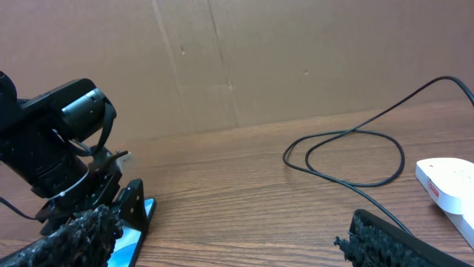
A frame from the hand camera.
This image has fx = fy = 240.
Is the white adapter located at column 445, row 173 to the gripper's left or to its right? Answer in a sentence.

Relative to my fingers, the white adapter located at column 445, row 173 is on my right.

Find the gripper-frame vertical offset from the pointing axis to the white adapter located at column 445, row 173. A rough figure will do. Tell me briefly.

Shift 9 cm down.

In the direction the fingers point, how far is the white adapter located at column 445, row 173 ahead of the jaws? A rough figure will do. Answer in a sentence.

The forward distance from the fingertips along the approach axis to the white adapter located at column 445, row 173 is 17 cm.

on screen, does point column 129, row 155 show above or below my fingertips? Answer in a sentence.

In the photo, point column 129, row 155 is above the fingertips.

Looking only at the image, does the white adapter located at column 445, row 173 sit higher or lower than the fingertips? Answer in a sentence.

The white adapter located at column 445, row 173 is higher in the image.

